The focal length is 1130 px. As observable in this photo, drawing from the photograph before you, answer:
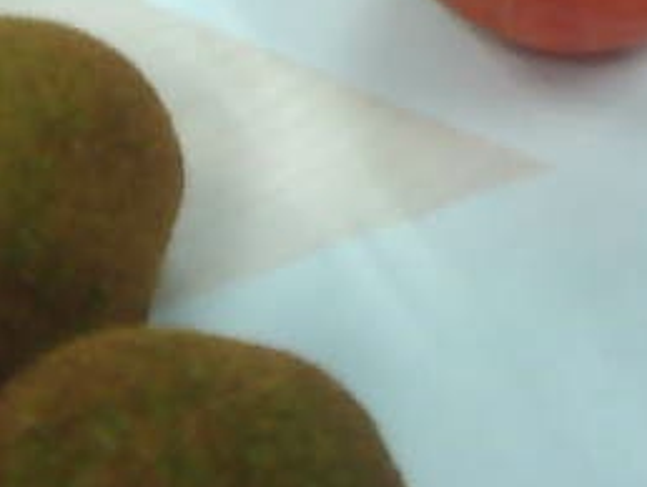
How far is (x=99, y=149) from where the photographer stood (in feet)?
0.506

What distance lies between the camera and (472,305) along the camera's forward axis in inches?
7.35

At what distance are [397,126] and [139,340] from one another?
4.32 inches

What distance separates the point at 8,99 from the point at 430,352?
0.251 feet

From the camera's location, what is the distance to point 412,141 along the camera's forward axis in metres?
0.205

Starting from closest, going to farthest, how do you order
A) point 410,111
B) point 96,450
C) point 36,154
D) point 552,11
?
point 96,450 < point 36,154 < point 552,11 < point 410,111

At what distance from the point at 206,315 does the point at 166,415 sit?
92 mm

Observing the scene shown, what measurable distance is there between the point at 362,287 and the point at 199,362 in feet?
0.292

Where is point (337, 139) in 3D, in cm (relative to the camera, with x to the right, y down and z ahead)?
(0.3, -1.9, 20.6)

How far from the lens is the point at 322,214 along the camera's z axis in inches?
7.80

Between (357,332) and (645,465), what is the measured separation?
0.153ft

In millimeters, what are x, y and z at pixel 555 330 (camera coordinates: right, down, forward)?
(36, 13, 183)

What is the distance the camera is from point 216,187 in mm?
203

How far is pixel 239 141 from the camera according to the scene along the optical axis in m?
0.208

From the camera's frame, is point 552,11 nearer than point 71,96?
No

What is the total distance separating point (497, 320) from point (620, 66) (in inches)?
2.29

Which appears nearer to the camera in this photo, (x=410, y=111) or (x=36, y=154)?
(x=36, y=154)

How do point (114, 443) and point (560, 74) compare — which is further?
point (560, 74)

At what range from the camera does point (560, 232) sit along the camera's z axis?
19.3cm

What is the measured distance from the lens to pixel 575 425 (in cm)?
17.5

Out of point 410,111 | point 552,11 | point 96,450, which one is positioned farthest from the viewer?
point 410,111

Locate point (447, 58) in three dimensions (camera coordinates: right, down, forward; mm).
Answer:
(24, -35, 215)

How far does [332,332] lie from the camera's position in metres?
0.186
